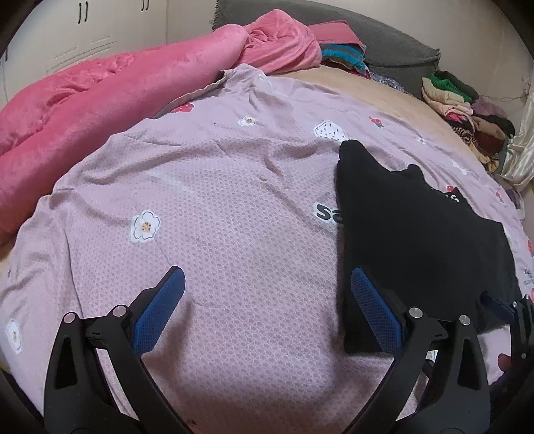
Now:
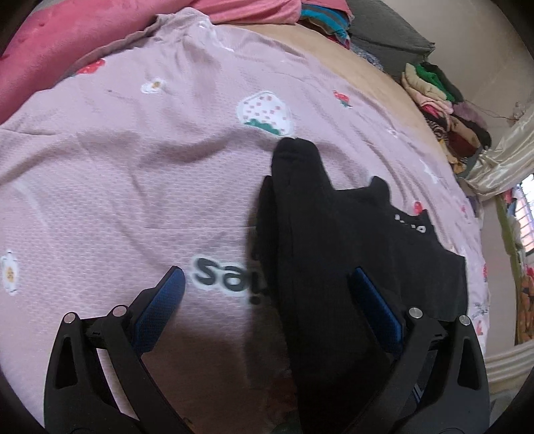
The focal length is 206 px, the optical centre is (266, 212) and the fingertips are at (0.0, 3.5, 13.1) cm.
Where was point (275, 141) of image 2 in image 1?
[340, 144]
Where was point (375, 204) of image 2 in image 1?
[413, 179]
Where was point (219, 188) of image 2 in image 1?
[319, 171]
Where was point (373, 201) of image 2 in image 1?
[411, 177]
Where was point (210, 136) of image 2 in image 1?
[308, 142]
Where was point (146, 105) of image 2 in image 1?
[249, 132]
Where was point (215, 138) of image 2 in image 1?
[311, 143]
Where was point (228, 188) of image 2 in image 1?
[324, 171]
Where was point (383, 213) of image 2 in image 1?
[420, 184]
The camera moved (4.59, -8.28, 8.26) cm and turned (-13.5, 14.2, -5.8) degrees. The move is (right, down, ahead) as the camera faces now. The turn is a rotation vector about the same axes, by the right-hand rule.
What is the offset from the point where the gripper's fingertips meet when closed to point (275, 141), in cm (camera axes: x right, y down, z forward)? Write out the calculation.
Match in image 1: (340, 144)
Lens distortion: too large to triangulate
Depth by eye ~ 17.6 cm
Right of the camera ~ 0.8 cm
Down from the camera ~ -6.4 cm
From the fingertips = (right, down, depth) - fingertips = (0.8, -6.4, 17.6) - (0.0, 3.5, 13.1) = (0.8, -9.9, 4.5) cm
Between the fingers? no
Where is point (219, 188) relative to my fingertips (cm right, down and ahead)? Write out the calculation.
Match in image 1: (319, 171)
Lens distortion: small
Corrected for the turn = (319, 171) rotated by (13.5, -14.2, 5.8) degrees = (275, 123)
Disparity in y = 123 - 188 = -65 px
Pixels from centre = 123 - 212 = -89 px
Depth = (focal length * move down - pixels from centre * move ahead) / disparity = (206 * (-8.28) - (-89) * 8.26) / (-65) = (-1705.68 - (-735.14)) / (-65) = -970.54 / (-65) = 14.9 cm
Right of the camera = (x - centre x) * depth / focal length = (219 - 266) * 14.9 / 206 = -3.4 cm
Down from the camera = (y - centre y) * depth / focal length = (188 - 212) * 14.9 / 206 = -1.7 cm
From the fingertips = (right, down, depth) - fingertips = (-3.4, -1.7, 14.9) - (0.0, 3.5, 13.1) = (-3.4, -5.2, 1.8) cm
Between the fingers? no
